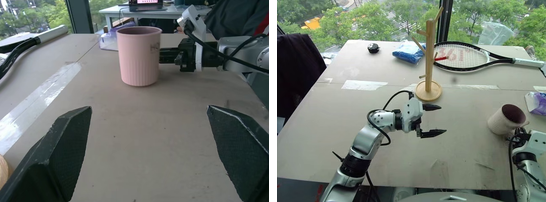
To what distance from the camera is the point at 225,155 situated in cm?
7.9

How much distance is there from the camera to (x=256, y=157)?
0.060m

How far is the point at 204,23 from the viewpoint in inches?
11.81

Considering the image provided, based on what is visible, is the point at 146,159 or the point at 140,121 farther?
the point at 140,121

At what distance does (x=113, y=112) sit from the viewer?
0.860 feet

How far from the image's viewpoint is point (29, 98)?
30.1 centimetres

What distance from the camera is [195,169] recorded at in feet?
0.599

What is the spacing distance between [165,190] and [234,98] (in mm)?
210

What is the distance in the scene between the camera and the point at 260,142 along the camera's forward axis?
0.198ft

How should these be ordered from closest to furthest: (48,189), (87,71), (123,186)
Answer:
(48,189), (123,186), (87,71)

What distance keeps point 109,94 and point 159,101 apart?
0.091 m

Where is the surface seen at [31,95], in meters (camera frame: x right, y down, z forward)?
(-0.195, -0.013, 0.311)

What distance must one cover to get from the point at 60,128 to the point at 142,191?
0.426 ft

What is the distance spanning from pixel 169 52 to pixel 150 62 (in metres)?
0.051

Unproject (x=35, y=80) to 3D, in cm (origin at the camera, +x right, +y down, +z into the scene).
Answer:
(-21.3, -4.5, 35.3)

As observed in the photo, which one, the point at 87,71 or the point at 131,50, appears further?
the point at 87,71

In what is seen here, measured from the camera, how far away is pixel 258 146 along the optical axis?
0.198 feet

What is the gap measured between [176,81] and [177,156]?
17.6 cm

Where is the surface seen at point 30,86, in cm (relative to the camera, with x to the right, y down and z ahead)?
(-21.2, -3.2, 33.6)

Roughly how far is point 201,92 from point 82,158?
271 mm

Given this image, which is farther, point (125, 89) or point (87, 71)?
point (87, 71)

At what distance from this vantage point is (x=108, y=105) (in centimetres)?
27.9

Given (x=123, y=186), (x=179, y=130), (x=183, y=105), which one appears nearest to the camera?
(x=123, y=186)
